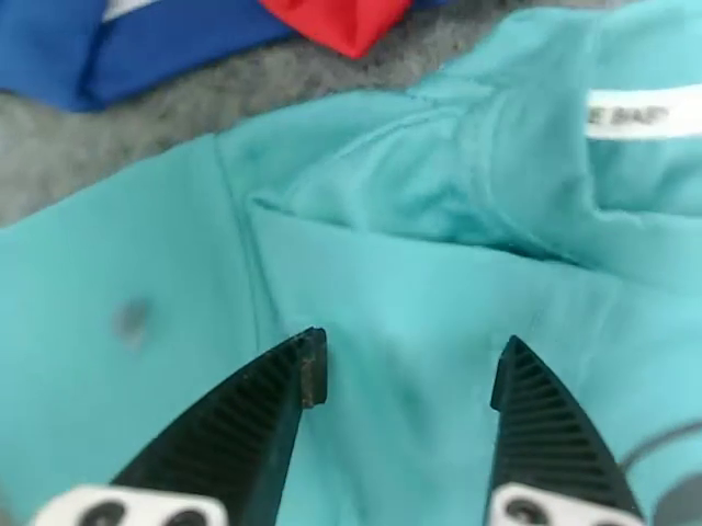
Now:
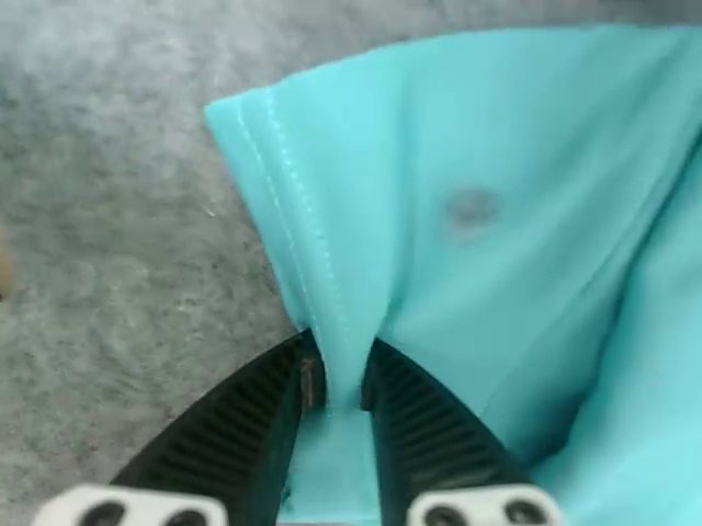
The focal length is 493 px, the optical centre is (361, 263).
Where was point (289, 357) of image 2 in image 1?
on the gripper
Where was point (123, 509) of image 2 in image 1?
on the gripper
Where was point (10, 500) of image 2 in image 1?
out of view
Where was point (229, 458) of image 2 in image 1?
on the gripper
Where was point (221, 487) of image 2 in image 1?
on the gripper
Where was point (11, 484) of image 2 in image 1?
out of view
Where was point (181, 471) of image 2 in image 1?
on the gripper
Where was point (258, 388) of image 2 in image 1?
on the gripper
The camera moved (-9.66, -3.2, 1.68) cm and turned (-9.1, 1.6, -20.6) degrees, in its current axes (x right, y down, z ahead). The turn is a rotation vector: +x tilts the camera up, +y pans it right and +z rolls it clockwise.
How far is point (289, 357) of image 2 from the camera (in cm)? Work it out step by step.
Match in image 1: it moves with the camera, so can't triangulate
Depth ≈ 12.0 cm
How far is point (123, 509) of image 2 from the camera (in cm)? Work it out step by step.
Match in image 1: it moves with the camera, so can't triangulate
Depth ≈ 7.1 cm
